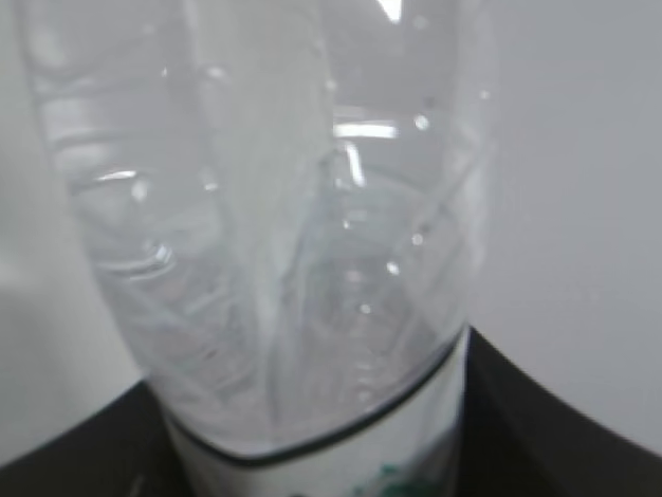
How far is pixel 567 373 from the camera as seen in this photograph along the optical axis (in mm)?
348

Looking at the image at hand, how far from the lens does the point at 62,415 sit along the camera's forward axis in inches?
8.24

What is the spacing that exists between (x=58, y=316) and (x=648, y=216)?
0.347 metres

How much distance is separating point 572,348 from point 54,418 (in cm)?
30.0

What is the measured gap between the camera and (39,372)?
0.198 metres

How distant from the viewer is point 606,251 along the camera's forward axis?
0.344 m

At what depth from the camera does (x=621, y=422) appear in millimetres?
342

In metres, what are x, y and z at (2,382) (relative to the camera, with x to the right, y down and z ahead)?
(-0.111, 0.045, 0.180)

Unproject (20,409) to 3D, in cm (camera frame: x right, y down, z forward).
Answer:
(-10.9, 5.7, 18.7)

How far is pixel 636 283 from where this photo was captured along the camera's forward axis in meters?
0.341

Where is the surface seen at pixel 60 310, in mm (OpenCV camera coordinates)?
(-109, 25, 213)

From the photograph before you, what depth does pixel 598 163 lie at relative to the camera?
13.63 inches

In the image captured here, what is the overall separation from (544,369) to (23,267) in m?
0.307

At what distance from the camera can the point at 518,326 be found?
1.150 ft

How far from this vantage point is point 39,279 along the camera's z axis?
0.203 meters

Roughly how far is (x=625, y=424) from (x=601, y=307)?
7.7 cm
